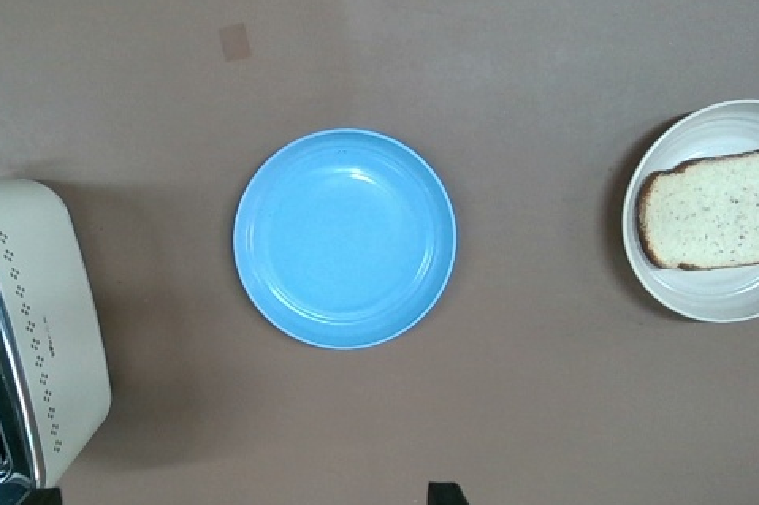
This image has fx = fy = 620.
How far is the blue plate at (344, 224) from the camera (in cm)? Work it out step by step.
Actual span: about 20.0 cm
Edge pixels: (233, 238), (455, 238)
Apparent span = 455 - 233 = 222 px
Depth = focal length * actual span / apparent span = 620 * 20.0 / 222 = 55.9 cm
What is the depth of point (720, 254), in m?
0.553
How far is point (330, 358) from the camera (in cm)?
59.4
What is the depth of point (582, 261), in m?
0.575
